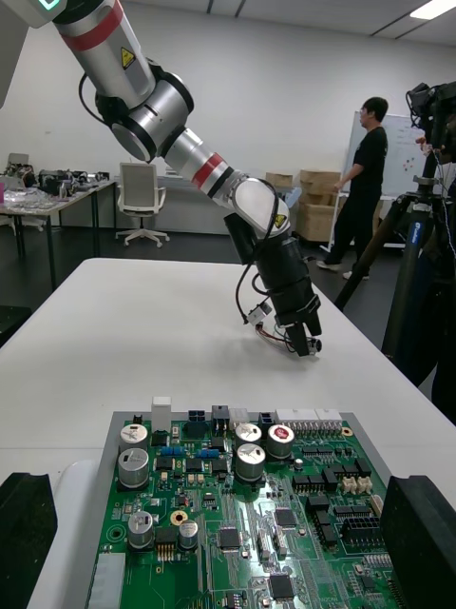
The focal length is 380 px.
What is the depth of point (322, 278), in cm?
390.3
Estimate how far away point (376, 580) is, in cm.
18.0
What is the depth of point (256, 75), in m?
4.586
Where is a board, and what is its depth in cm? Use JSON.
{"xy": [309, 572], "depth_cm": 18.2}
